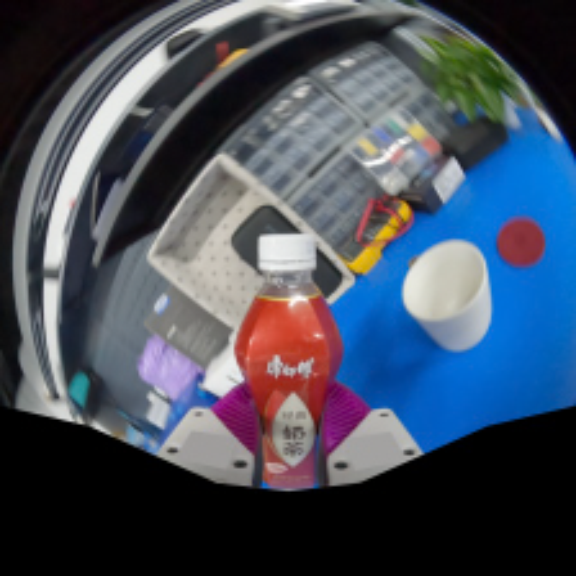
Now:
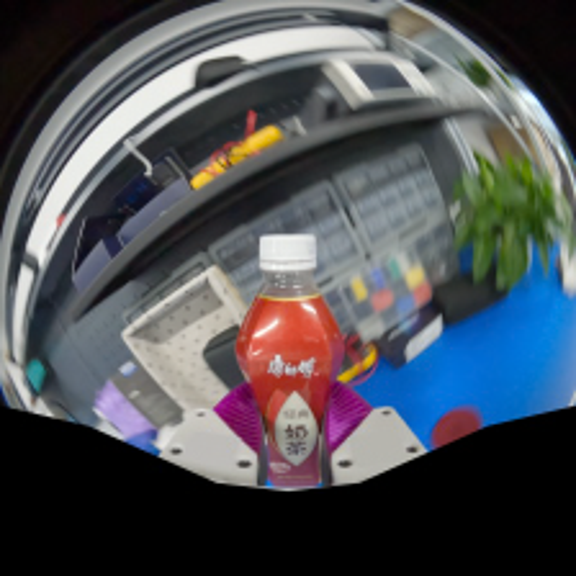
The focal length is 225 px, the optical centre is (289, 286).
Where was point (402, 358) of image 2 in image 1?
[437, 200]
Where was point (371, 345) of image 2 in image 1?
[400, 200]
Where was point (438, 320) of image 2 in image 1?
[455, 161]
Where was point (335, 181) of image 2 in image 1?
[311, 74]
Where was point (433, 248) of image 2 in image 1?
[426, 114]
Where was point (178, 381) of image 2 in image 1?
[215, 295]
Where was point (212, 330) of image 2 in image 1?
[237, 226]
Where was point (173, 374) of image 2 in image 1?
[208, 288]
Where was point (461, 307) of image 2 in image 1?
[470, 146]
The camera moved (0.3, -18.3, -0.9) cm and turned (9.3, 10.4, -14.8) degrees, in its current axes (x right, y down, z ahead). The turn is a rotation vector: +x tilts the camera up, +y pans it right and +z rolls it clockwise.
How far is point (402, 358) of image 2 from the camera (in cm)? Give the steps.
Match in image 1: (437, 200)
Lens distortion: too large to triangulate
Estimated depth ~ 40.4 cm
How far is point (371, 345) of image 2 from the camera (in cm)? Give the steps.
Match in image 1: (400, 200)
Lens distortion: too large to triangulate
Estimated depth ~ 46.7 cm
